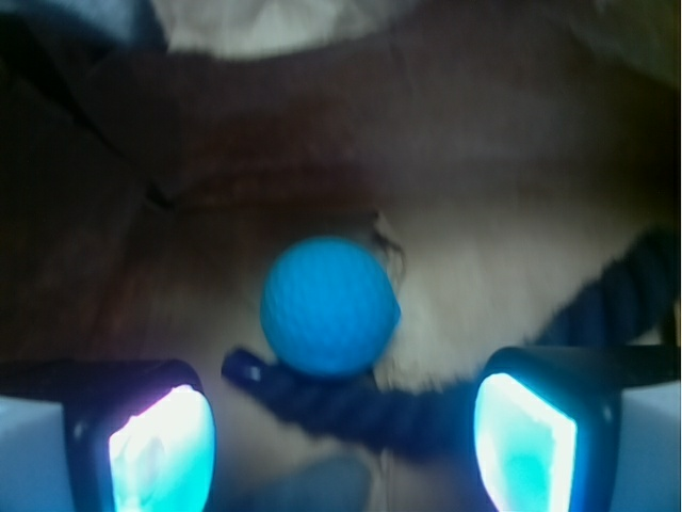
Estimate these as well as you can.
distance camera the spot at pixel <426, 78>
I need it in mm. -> 120
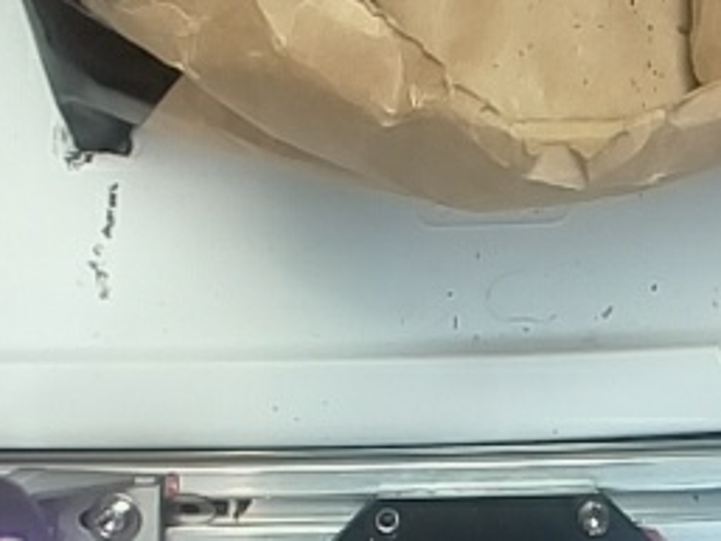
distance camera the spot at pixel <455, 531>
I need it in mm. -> 279
